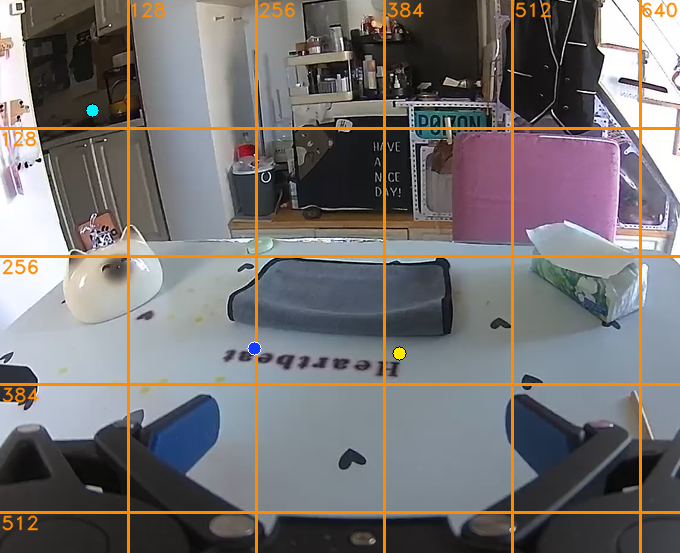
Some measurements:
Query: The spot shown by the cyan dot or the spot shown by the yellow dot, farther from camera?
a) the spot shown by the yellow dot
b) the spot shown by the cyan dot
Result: b
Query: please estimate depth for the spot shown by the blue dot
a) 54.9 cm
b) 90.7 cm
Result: a
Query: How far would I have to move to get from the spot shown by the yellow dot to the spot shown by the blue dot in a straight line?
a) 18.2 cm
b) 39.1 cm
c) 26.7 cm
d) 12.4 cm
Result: a
